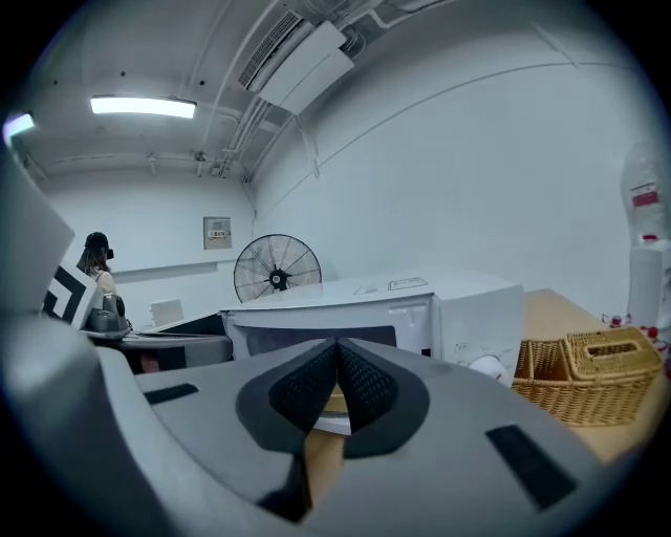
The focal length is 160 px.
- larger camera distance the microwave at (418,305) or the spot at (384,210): the spot at (384,210)
